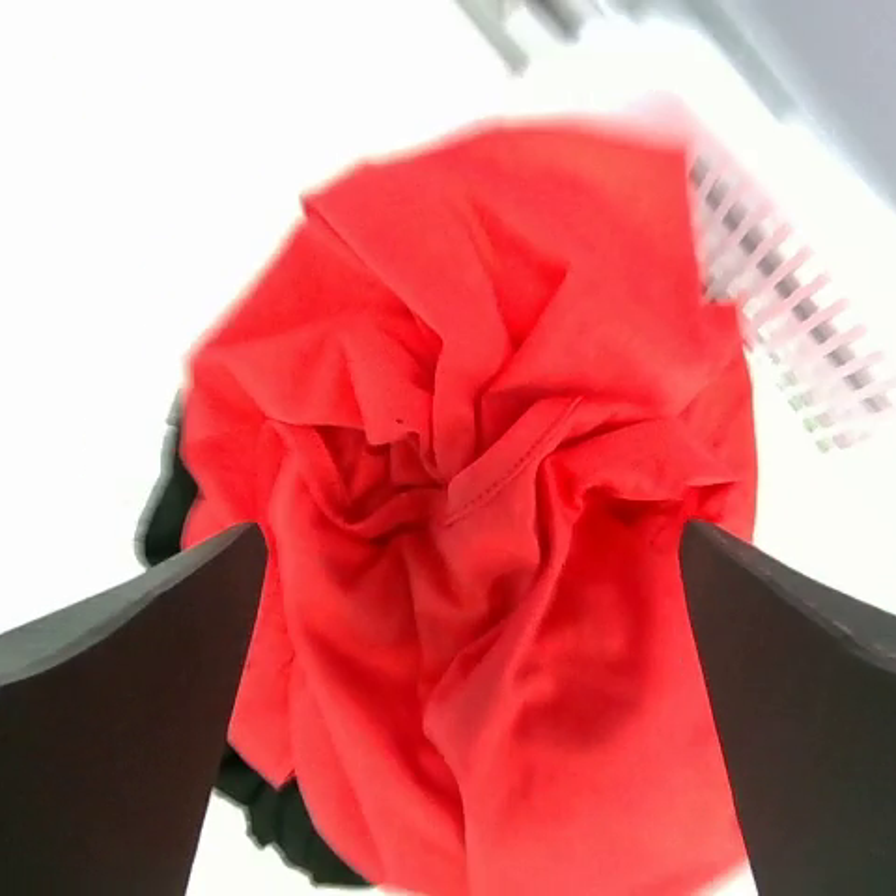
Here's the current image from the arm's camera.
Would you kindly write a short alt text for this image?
Crumpled red cloth on a white surface, seen between two dark gripper fingers.

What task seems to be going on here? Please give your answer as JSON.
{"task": "handling or picking up cloth", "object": "crumpled red fabric", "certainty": "likely"}

Fingertips to the crumpled red fabric garment at 493,560: how far? Round it.
0.06 m

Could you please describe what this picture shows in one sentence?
A crumpled piece of red fabric, with some dark material peeking out at its left side, lies on a bright white surface between two dark gripper fingers.

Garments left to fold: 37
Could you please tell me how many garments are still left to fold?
37 garments

